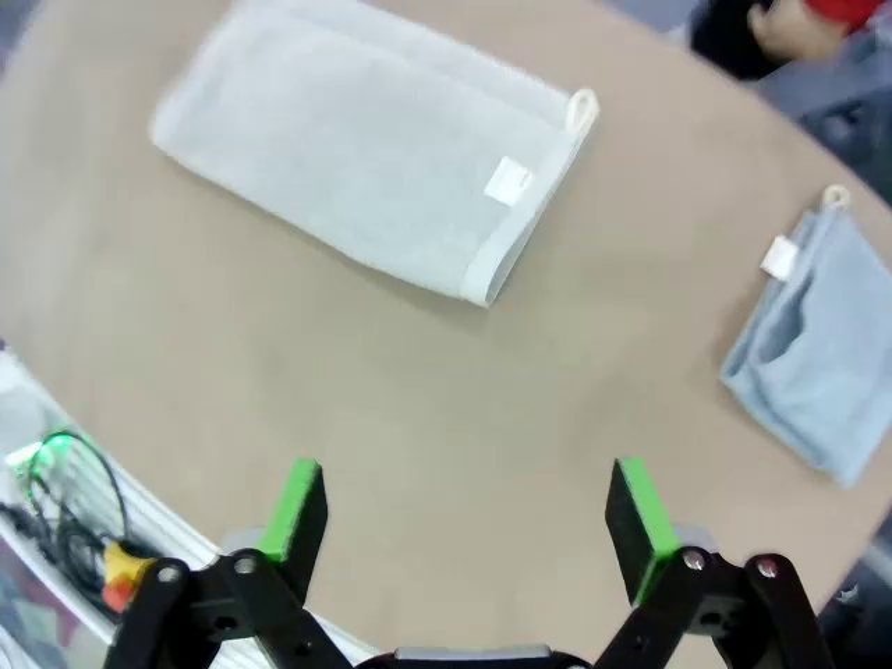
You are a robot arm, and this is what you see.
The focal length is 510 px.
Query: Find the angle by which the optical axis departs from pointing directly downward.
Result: about 9 degrees
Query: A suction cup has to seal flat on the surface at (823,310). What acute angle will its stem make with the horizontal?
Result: about 71 degrees
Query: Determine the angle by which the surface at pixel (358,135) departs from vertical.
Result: about 90 degrees
